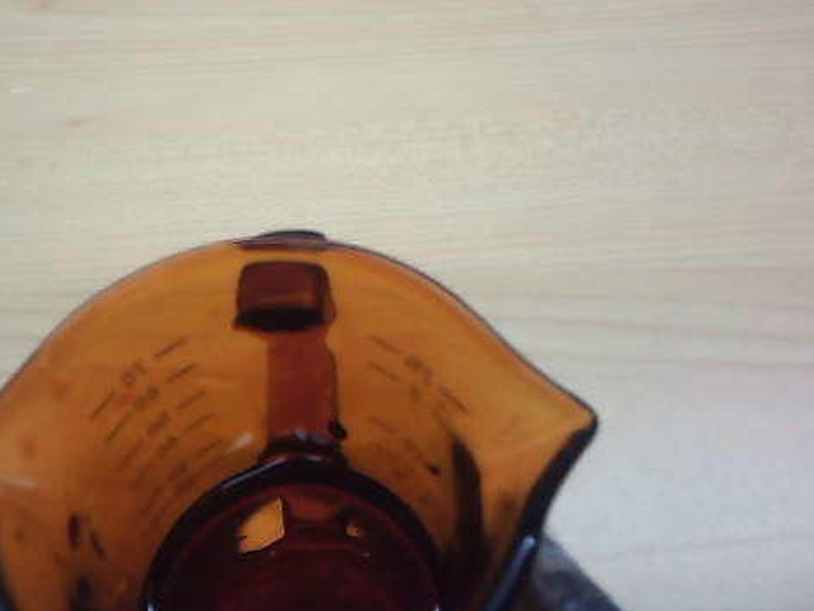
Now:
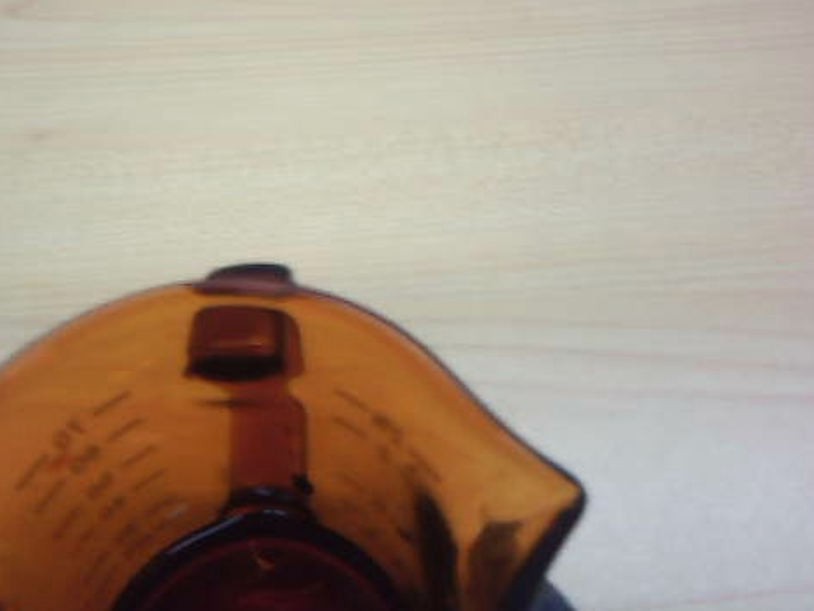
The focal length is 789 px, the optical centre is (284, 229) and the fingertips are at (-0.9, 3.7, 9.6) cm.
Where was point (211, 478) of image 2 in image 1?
[252, 424]
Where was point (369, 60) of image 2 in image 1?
[386, 53]
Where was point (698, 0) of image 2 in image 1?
out of view
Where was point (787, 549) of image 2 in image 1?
[786, 499]
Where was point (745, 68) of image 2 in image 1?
[748, 62]
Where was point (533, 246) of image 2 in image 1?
[545, 226]
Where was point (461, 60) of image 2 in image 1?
[475, 53]
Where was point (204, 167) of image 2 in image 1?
[231, 153]
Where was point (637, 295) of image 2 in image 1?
[644, 271]
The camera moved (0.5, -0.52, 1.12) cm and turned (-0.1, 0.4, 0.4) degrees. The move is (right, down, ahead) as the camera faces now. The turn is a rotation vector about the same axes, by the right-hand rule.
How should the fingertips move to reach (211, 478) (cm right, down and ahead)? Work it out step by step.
In image 1: (252, 424)
Lens distortion: small
Without the rotation = (252, 424) rotated by (0.1, -0.4, -0.4) degrees = (248, 423)
Shift in y = 423 − 478 = -55 px
Pixels from centre = 423 − 229 = 194 px
Depth = (focal length × move down − pixels from centre × move ahead) ÷ shift = (789 × (-0.52) − 194 × 1.12) ÷ (-55) = (-410.28 − 217.28) ÷ (-55) = -627.56 ÷ (-55) = 11.4 cm
Right of the camera = (x − centre x) × depth ÷ focal length = (211 − 284) × 11.4 ÷ 789 = -1.1 cm
Down from the camera = (y − centre y) × depth ÷ focal length = (478 − 229) × 11.4 ÷ 789 = 3.6 cm
Offset = (right, down, depth) − fingertips = (-1.1, 3.6, 11.4) − (-0.9, 3.7, 9.6) = (-0.2, -0.1, 1.8) cm
Between the fingers? no
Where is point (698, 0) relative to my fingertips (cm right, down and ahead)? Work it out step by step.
In image 1: out of view, so can't triangulate
Estimated depth ≈ 24.8 cm
Right of the camera = (x − centre x) × depth ÷ focal length = (698 − 284) × 24.8 ÷ 789 = 13.0 cm
Down from the camera = (y − centre y) × depth ÷ focal length = (0 − 229) × 24.8 ÷ 789 = -7.2 cm
Offset = (right, down, depth) − fingertips = (13.0, -7.2, 24.8) − (-0.9, 3.7, 9.6) = (13.9, -10.9, 15.2) cm
Between the fingers? no
